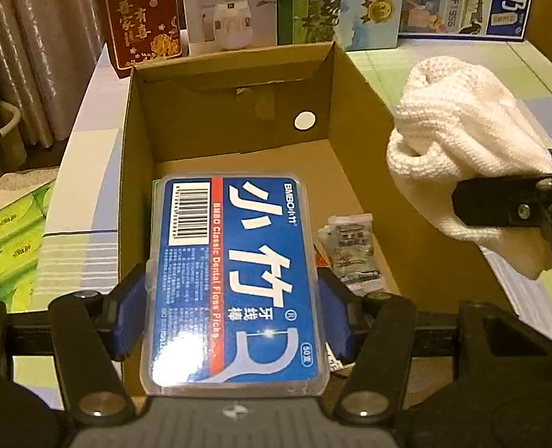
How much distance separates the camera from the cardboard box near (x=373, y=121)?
approx. 386 mm
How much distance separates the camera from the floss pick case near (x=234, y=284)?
approx. 136 mm
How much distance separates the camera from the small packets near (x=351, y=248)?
approx. 395 mm
